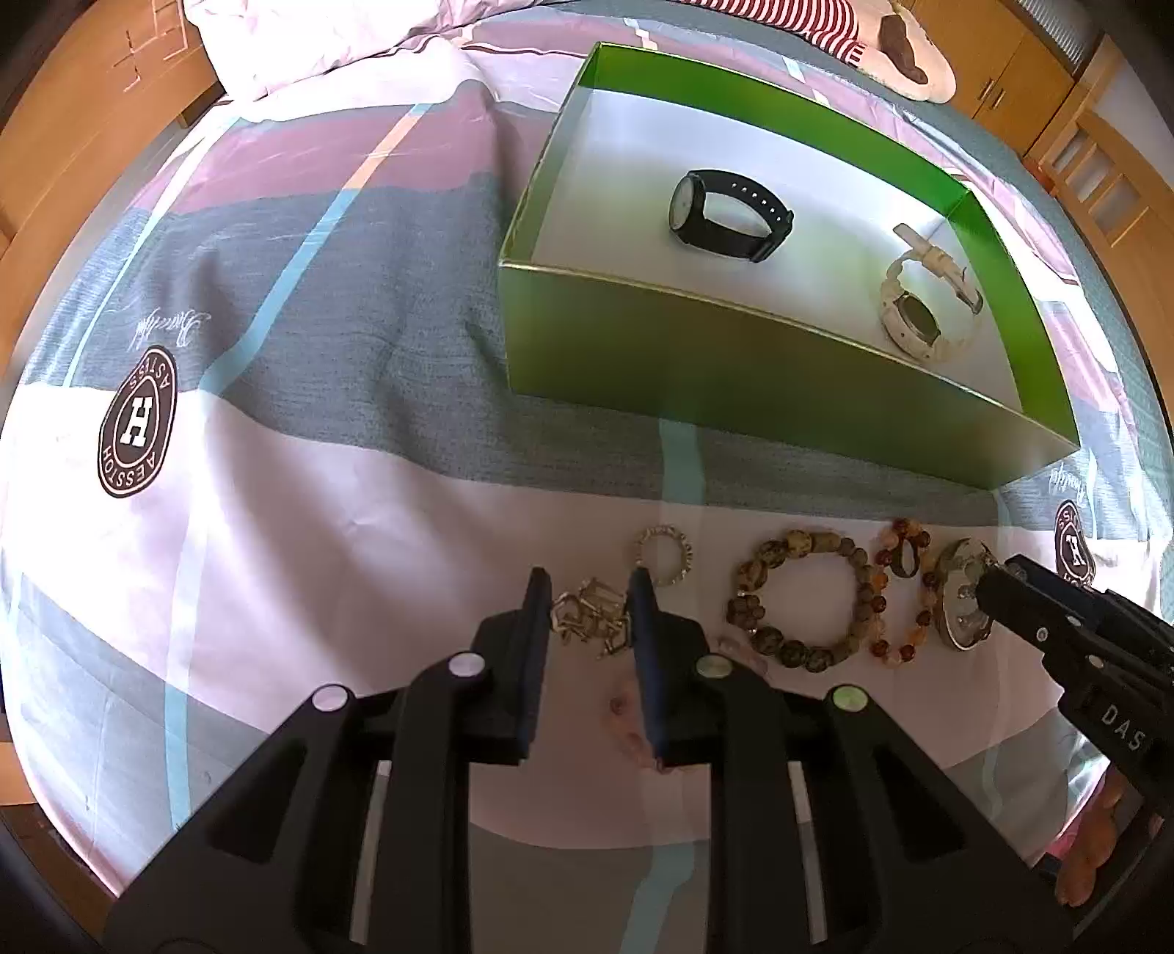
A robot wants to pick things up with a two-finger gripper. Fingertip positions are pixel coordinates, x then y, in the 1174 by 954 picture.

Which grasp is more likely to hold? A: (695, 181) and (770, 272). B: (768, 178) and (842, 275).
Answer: A

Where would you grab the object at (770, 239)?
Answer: [[655, 216], [798, 231]]

